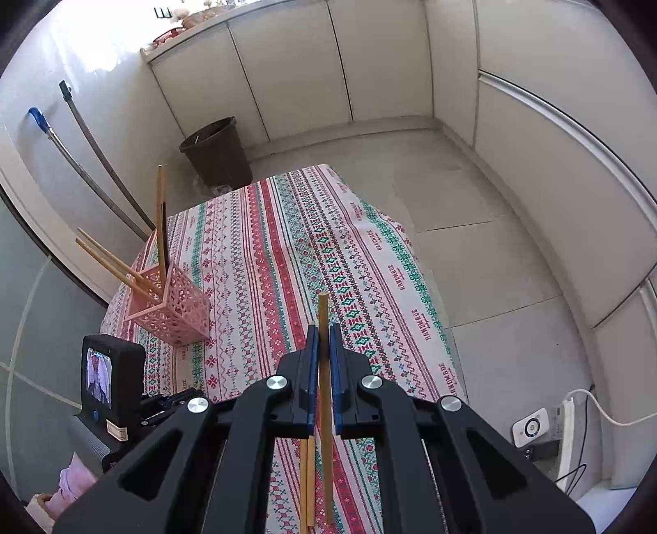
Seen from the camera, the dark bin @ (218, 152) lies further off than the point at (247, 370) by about 542 millimeters.
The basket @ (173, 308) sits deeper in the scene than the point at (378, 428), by 186 millimeters.
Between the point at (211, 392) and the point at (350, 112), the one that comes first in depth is the point at (211, 392).
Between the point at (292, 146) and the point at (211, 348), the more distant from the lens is the point at (292, 146).
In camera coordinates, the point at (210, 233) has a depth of 430 millimeters.
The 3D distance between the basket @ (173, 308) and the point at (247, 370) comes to 112 millimeters.
